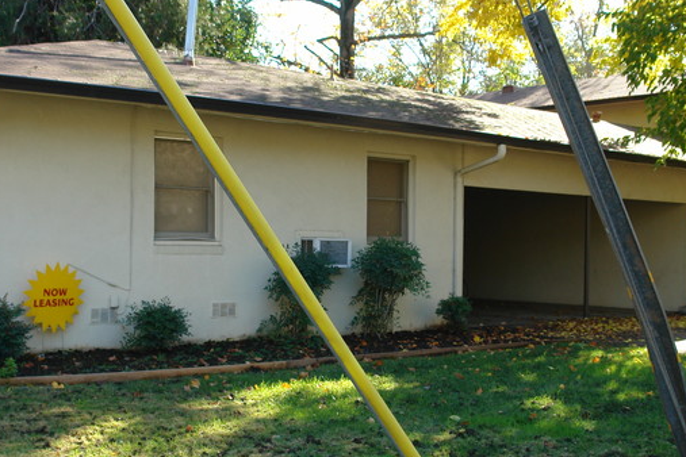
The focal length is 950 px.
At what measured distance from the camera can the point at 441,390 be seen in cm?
880

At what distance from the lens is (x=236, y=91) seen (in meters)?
11.5

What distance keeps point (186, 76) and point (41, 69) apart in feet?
8.04

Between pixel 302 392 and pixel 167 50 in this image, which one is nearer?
pixel 302 392

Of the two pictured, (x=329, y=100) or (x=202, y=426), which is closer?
(x=202, y=426)

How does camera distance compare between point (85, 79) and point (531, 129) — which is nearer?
point (85, 79)

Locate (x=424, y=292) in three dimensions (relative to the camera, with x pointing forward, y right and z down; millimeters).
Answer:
(13247, 1120, 899)

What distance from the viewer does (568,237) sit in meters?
19.8

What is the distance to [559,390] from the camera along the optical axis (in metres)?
8.84

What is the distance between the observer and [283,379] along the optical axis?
9233 millimetres

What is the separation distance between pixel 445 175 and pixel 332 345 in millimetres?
11233

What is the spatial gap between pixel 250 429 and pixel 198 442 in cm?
57

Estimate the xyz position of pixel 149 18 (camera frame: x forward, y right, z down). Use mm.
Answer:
(23426, -4772, -5167)

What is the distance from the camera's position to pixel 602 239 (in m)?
19.4

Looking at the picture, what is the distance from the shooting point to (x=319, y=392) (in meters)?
8.47

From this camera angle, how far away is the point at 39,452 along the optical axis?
20.3 feet

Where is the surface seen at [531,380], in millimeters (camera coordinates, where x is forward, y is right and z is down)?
(9437, 1853, 1508)

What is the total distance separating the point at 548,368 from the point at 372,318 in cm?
284

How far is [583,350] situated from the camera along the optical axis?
11.9 m

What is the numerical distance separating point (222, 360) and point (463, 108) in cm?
735

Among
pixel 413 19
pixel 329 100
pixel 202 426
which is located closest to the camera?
pixel 202 426

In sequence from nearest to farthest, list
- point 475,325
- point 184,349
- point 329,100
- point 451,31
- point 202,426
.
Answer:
1. point 202,426
2. point 184,349
3. point 329,100
4. point 475,325
5. point 451,31

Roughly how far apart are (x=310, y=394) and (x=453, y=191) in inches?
240
